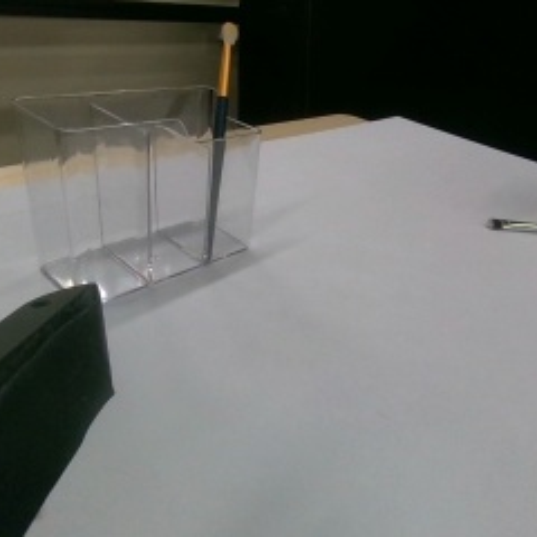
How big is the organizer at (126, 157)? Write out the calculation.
Actual size: about 13.1 cm
Edges: (30, 201), (253, 186)
Apparent size = sqrt((253 - 30)^2 + (201 - 186)^2) = 224 px
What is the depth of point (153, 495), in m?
0.185
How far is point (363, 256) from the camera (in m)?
0.368
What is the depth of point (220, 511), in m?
0.183
